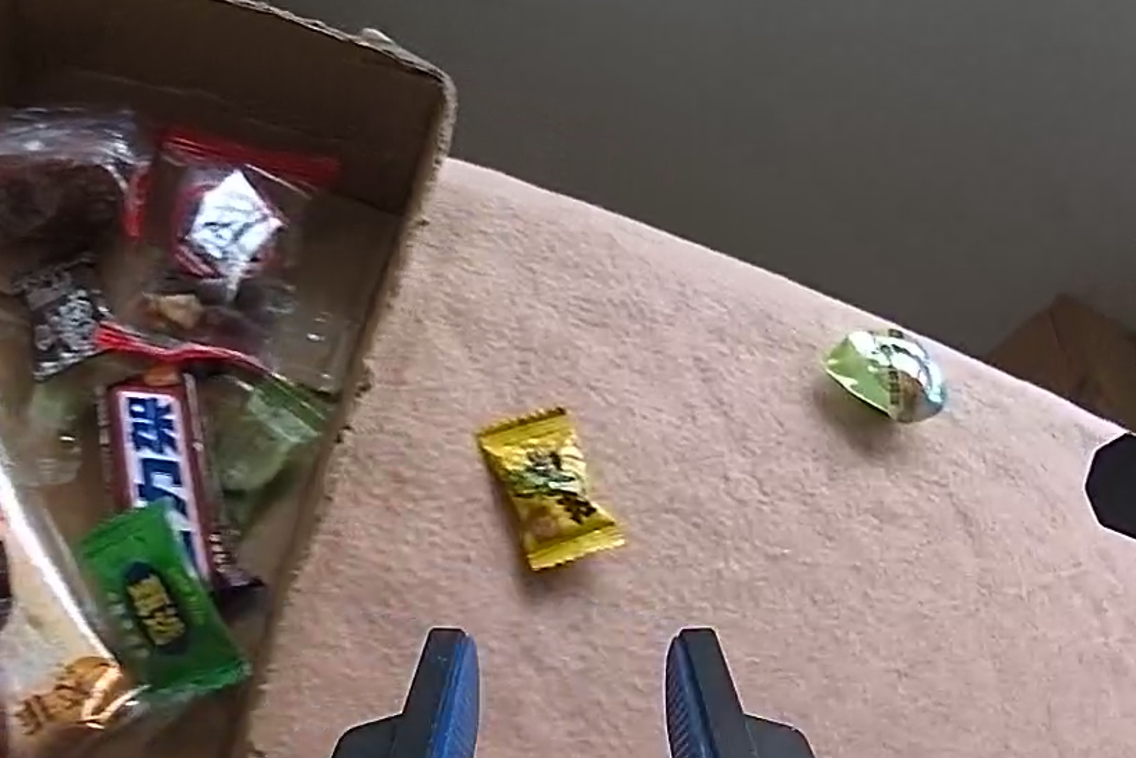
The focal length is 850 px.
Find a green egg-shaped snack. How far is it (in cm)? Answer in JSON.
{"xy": [884, 374], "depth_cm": 30.4}
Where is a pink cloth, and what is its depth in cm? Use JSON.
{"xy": [866, 693], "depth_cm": 25.9}
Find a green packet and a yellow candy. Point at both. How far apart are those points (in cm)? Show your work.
Green packet: pixel (160, 596), depth ≈ 17.3 cm
Yellow candy: pixel (549, 490), depth ≈ 24.4 cm
Gap in the image plane ≈ 8.8 cm
Depth gap = 24.4 − 17.3 = 7.1 cm
Total distance = √(gap in the image plane² + depth gap²) = √(8.8² + 7.1²) = 11.3 cm
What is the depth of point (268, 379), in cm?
22.2
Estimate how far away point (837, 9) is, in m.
0.626
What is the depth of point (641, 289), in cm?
30.2
